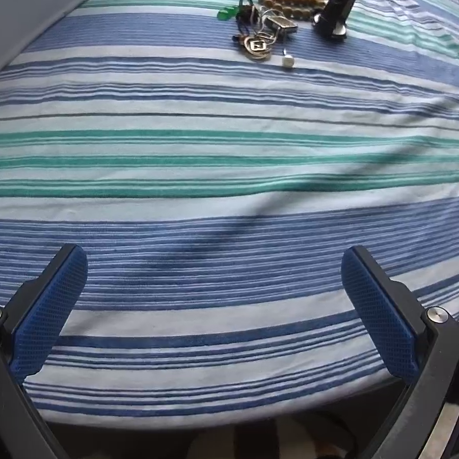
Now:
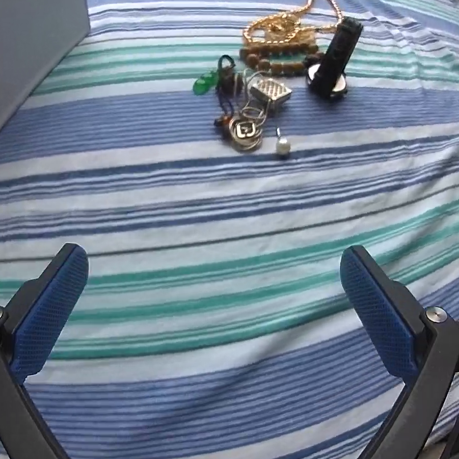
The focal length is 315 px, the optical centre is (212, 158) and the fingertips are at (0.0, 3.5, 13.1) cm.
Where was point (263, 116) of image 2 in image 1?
[273, 38]
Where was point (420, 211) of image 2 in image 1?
[406, 134]
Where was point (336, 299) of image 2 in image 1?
[327, 177]
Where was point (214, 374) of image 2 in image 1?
[215, 219]
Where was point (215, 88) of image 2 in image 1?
[235, 17]
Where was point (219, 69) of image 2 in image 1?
[240, 5]
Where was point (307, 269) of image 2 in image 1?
[302, 150]
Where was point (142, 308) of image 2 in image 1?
[157, 158]
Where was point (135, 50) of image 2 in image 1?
out of view
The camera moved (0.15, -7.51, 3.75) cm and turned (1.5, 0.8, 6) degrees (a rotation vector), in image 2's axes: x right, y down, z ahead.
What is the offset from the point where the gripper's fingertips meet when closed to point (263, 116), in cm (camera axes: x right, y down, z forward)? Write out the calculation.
In image 1: (273, 38)
Lens distortion: too large to triangulate
Depth ≈ 23.7 cm
Right of the camera = (x - centre x) · depth / focal length = (263 - 212) · 23.7 / 315 = 3.8 cm
Down from the camera = (y - centre y) · depth / focal length = (116 - 158) · 23.7 / 315 = -3.2 cm
Offset = (right, down, depth) - fingertips = (3.8, -3.2, 23.7) - (0.0, 3.5, 13.1) = (3.8, -6.7, 10.6) cm
Between the fingers? no
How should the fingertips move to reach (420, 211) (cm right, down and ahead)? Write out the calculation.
In image 1: (406, 134)
Lens distortion: too large to triangulate
Depth ≈ 20.9 cm
Right of the camera ≈ 16.7 cm
Down from the camera ≈ 4.2 cm
Offset = (right, down, depth) - fingertips = (16.7, 4.2, 20.9) - (0.0, 3.5, 13.1) = (16.7, 0.7, 7.8) cm
Between the fingers? no
